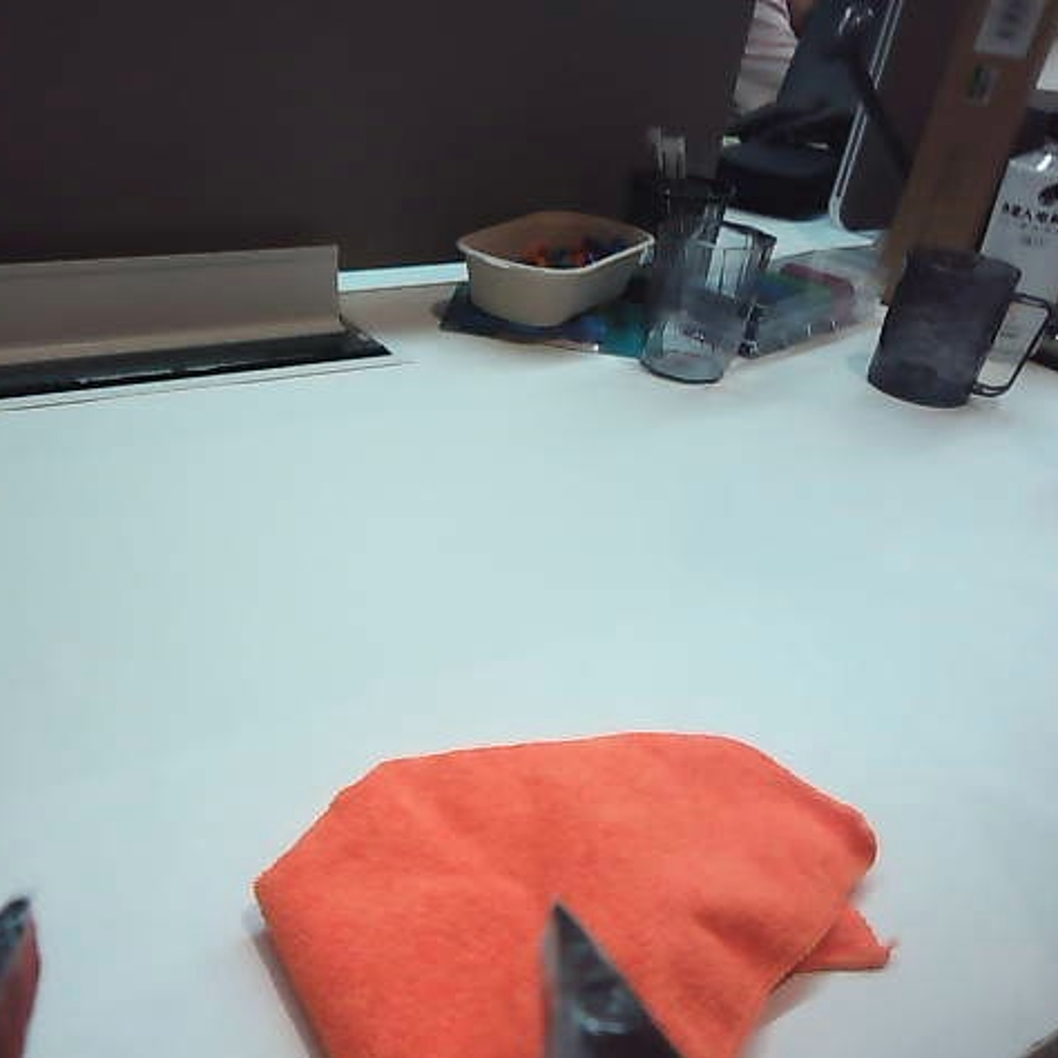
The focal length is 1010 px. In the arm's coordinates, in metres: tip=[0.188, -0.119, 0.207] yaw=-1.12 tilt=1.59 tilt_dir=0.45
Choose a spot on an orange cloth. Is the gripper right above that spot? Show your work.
Orange cloth: pixel (590, 891)
Where the gripper would land: below the picture
Offset right in the picture ≈ 0.077 m
Offset up in the picture ≈ 0.161 m
Picture right, in the arm's axes = (cos(yaw), sin(yaw)) = (cos(-1.12), sin(-1.12)) = (0.436, -0.900)
Picture up, in the arm's axes = (-sin(yaw), cos(yaw)) = (0.900, 0.436)
Move = offset right × picture right + offset up × picture up = 0.077 × (0.436, -0.900) + 0.161 × (0.900, 0.436) = (0.178, 0.001) m
Goal = tip + move = (0.188, -0.119) + (0.178, 0.001) = (0.366, -0.118) m
Distance to move = √(0.178² + 0.001²) = 0.178 m
Lined up (within 0.02 m)? 0.178 ≥ 0.02, so no
